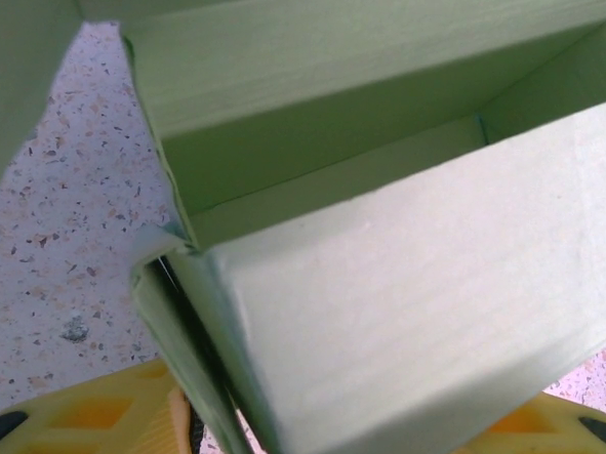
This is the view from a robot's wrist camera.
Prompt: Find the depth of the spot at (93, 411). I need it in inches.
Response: 2.7

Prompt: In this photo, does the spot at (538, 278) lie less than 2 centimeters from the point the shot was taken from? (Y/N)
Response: N

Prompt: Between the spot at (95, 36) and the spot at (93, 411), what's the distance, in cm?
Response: 14.2

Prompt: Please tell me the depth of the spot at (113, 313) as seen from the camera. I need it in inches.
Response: 5.3

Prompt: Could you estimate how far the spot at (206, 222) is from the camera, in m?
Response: 0.142

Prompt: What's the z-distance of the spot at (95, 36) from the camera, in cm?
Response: 15.2

